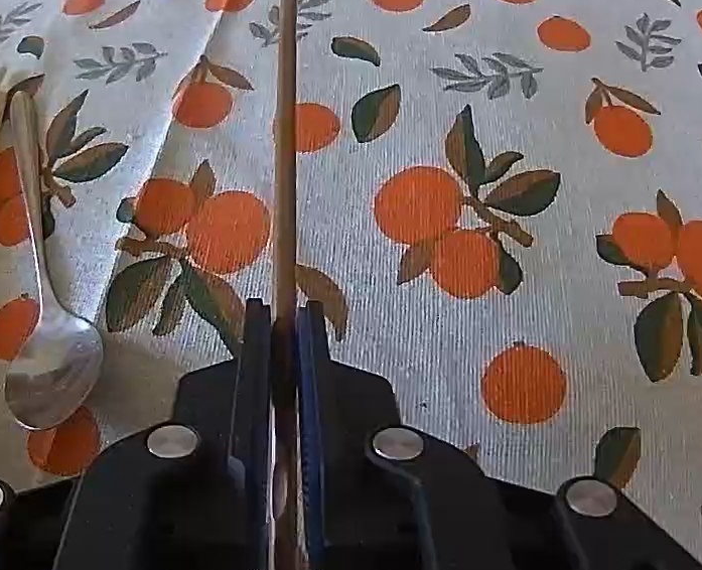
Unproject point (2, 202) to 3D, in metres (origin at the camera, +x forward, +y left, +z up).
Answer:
(0.181, 0.115, 0.024)

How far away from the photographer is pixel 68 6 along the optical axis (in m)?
0.234

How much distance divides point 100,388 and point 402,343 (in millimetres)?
78

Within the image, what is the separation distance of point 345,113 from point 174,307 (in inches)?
3.27

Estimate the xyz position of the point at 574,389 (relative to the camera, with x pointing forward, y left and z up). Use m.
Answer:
(0.145, -0.055, -0.027)

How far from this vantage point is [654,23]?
0.212 m

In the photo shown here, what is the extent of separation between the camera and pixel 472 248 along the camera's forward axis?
0.546 ft

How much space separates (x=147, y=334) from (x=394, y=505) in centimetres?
9.9

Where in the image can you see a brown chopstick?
[283, 134]

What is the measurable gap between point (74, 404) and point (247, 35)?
0.484 feet

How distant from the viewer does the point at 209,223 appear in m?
0.174

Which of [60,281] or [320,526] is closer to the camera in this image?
[320,526]

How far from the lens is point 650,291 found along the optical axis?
15.7 centimetres

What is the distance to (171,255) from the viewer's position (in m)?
0.169

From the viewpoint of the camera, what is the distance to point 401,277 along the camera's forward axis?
0.164m

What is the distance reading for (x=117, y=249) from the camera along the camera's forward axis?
0.171 meters

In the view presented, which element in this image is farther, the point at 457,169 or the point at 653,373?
the point at 457,169

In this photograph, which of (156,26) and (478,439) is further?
(156,26)
